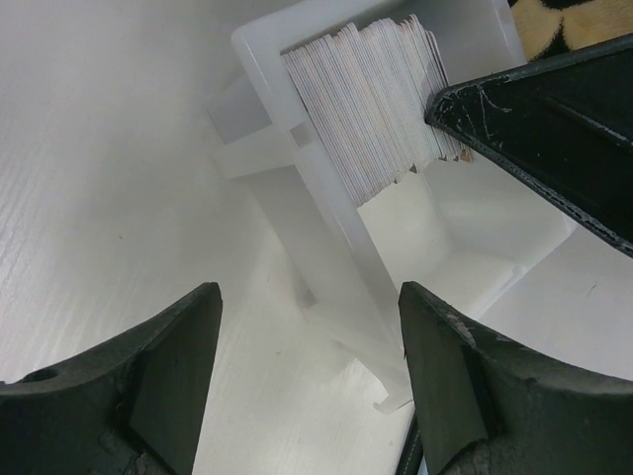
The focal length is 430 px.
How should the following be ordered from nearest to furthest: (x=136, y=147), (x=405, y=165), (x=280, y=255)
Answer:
(x=405, y=165) → (x=136, y=147) → (x=280, y=255)

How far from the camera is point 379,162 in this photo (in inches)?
5.81

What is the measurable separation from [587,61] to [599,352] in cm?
33.9

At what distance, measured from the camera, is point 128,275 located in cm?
18.0

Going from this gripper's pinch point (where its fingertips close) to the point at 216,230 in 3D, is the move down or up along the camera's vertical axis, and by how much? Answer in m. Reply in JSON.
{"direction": "up", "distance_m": 0.022}

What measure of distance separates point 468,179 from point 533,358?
0.166m

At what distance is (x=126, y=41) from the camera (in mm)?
176

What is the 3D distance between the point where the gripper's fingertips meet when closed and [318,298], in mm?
69

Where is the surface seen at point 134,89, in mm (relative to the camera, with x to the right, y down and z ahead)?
(-77, -62, 178)

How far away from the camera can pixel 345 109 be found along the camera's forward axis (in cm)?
14.0

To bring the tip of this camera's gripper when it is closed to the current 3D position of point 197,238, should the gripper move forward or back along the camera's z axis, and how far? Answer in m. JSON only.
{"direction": "forward", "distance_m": 0.045}

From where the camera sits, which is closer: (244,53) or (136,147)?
(244,53)

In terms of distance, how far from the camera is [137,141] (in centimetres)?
18.0

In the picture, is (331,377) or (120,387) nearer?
(120,387)

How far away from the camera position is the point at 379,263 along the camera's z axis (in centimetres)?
14.9

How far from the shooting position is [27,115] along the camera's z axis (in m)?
0.160

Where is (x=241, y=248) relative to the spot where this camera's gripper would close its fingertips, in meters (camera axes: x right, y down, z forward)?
(-0.033, -0.014, 0.056)

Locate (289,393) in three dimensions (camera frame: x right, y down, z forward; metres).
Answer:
(-0.014, 0.081, 0.221)

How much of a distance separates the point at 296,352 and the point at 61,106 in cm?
15.3

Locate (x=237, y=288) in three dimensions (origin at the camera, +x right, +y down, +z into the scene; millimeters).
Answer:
(-38, 24, 205)

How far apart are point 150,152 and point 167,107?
0.022m

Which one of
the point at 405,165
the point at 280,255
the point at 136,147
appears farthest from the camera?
the point at 280,255

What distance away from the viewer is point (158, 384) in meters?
0.088

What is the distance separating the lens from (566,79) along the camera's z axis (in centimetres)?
12.6

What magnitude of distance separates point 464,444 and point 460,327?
2.5cm

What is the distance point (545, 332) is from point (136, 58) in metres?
0.332

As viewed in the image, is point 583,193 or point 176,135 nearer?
point 583,193
